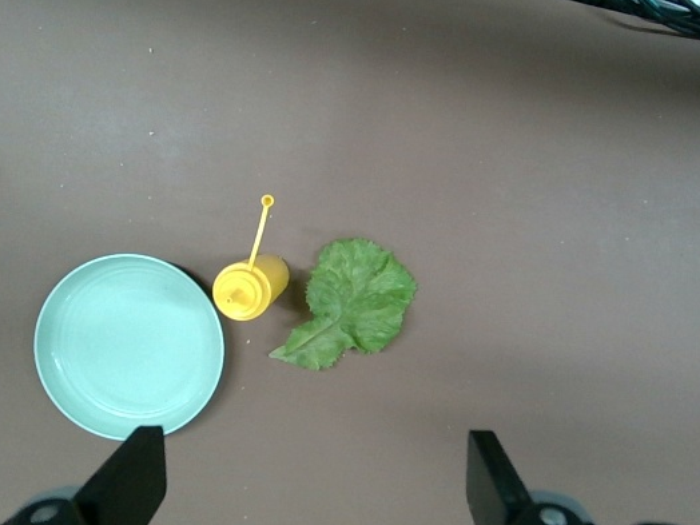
<question>Were the yellow squeeze bottle located at (247,287) moved across to the gripper's other side, would it appear right of the gripper in the image?</question>
<answer>yes</answer>
<question>Swiping the yellow squeeze bottle located at (247,287) away from the gripper: right or left, from the camera's view?</question>
<answer>left</answer>
